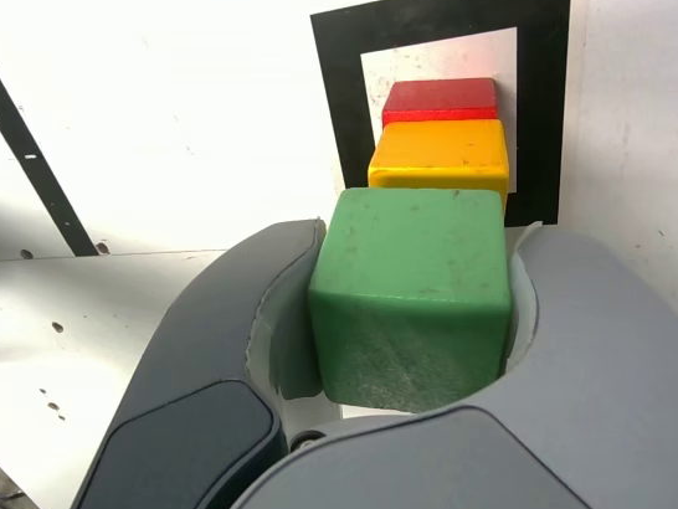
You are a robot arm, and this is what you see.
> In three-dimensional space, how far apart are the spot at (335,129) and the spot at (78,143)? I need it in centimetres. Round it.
14 cm
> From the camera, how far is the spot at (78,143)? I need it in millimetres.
260 mm
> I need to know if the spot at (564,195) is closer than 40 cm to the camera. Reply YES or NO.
YES
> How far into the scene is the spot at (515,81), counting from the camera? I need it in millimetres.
199 mm
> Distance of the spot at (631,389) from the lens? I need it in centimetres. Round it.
6 cm
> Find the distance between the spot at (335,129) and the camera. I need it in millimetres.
226 mm
